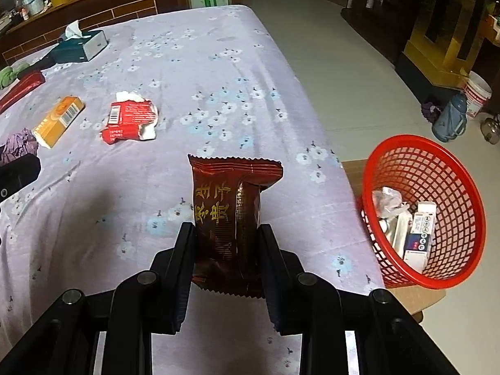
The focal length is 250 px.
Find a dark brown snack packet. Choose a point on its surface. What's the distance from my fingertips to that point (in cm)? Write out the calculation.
Where the fingertips would meet: pixel (225, 234), depth ~ 12.9 cm
Dark brown snack packet: pixel (228, 210), depth ~ 10.9 cm
Forward = object depth - fingertip depth = 10.9 - 12.9 = -2.0 cm
Right of the fingertips ~ 0.1 cm
Down from the fingertips ~ -1.7 cm
Distance = sqrt(forward**2 + right**2 + down**2) = sqrt((-2.0)**2 + 0.1**2 + (-1.7)**2) = 2.6 cm
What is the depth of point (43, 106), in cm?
43.6
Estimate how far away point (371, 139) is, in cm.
128.9
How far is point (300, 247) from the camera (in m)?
0.233
